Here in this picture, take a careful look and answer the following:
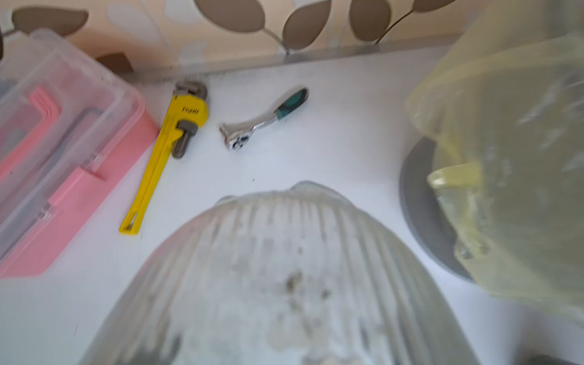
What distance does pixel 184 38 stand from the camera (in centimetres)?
42.6

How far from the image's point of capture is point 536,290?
0.199m

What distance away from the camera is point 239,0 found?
38.4 centimetres

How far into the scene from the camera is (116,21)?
38.0cm

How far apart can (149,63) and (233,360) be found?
1.668 ft

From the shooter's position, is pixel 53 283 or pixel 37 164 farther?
pixel 53 283

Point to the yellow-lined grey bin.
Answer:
(530, 111)

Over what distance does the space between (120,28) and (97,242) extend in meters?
0.292

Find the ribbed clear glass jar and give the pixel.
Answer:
(283, 306)

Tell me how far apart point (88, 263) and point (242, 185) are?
23.1 centimetres

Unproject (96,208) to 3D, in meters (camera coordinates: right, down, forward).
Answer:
(-0.283, 0.035, 0.393)

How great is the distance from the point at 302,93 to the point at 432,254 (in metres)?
0.276

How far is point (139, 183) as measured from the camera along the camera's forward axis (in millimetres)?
402

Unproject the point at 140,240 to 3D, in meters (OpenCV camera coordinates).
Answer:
(-0.210, 0.075, 0.382)

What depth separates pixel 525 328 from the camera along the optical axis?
1.188ft

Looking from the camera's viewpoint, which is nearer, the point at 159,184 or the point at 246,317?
the point at 246,317

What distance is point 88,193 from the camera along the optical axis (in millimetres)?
362

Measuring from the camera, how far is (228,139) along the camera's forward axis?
1.323ft

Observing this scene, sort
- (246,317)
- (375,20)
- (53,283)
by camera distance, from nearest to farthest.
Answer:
(246,317) < (53,283) < (375,20)
